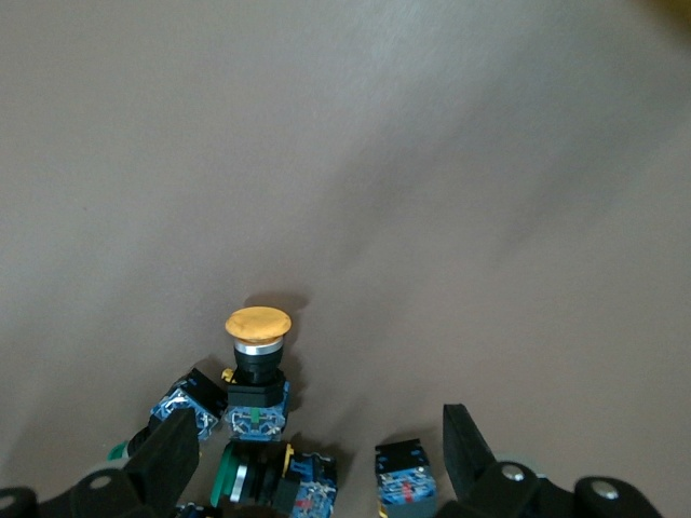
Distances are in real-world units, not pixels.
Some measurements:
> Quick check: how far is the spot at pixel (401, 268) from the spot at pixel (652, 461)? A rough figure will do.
23 centimeters.
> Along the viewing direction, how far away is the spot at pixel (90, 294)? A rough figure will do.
26 centimeters.
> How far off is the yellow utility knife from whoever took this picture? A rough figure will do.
The camera can't see the yellow utility knife from here.
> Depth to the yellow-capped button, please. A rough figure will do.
24 centimeters.
